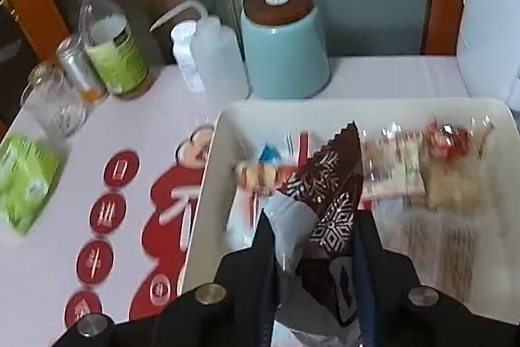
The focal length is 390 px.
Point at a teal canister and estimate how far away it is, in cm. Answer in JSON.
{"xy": [282, 25], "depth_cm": 44.0}
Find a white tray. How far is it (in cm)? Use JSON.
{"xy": [513, 285], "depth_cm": 32.6}
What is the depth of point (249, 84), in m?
0.541
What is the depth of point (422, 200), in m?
0.376
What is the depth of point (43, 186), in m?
0.446
